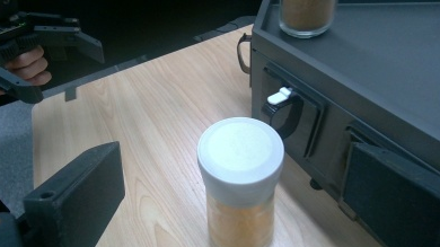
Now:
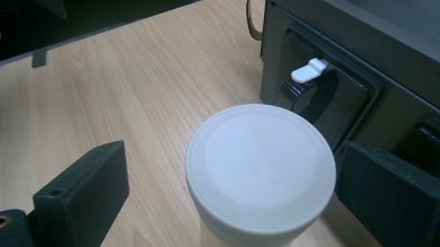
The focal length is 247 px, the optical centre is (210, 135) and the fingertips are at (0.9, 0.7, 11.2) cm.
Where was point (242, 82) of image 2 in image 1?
[237, 107]
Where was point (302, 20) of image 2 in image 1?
[274, 61]
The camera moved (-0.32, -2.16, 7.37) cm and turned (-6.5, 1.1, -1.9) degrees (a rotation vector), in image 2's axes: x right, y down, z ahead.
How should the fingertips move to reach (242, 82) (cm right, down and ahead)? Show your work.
Match in image 1: (237, 107)
Lens distortion: small
Without the rotation = (237, 107) rotated by (6.5, -1.1, 1.9) degrees = (234, 79)
Parallax in x = 234 − 242 = -8 px, too small to triangulate
Estimated depth ≈ 35.2 cm
Right of the camera = (x − centre x) × depth / focal length = (242 − 210) × 35.2 / 247 = 4.6 cm
Down from the camera = (y − centre y) × depth / focal length = (82 − 135) × 35.2 / 247 = -7.6 cm
Offset = (right, down, depth) − fingertips = (4.6, -7.6, 35.2) − (0.9, 0.7, 11.2) = (3.7, -8.3, 24.0) cm
Would closing now pinch that exact spot? no
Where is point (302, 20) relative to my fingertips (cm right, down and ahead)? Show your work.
Match in image 1: (274, 61)
Lens distortion: small
Without the rotation = (274, 61) rotated by (6.5, -1.1, 1.9) degrees = (274, 32)
Parallax in x = 274 − 302 = -28 px
Pixels from centre = 274 − 210 = 64 px
Depth = (focal length × move right − pixels from centre × move ahead) / parallax = (247 × (-0.32) − 64 × 7.37) / (-28) = (-79.04 − 471.68) / (-28) = -550.72 / (-28) = 19.7 cm
Right of the camera = (x − centre x) × depth / focal length = (302 − 210) × 19.7 / 247 = 7.3 cm
Down from the camera = (y − centre y) × depth / focal length = (20 − 135) × 19.7 / 247 = -9.2 cm
Offset = (right, down, depth) − fingertips = (7.3, -9.2, 19.7) − (0.9, 0.7, 11.2) = (6.4, -9.9, 8.5) cm
Would closing now pinch that exact spot? no
